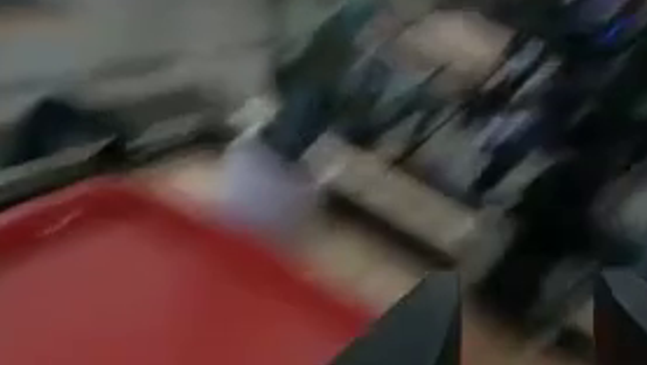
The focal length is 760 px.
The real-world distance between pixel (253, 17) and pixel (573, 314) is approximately 422.4 cm.
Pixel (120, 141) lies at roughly 72.3 cm from the camera.
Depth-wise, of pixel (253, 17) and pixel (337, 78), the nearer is pixel (337, 78).
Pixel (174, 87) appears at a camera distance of 341.3 cm.
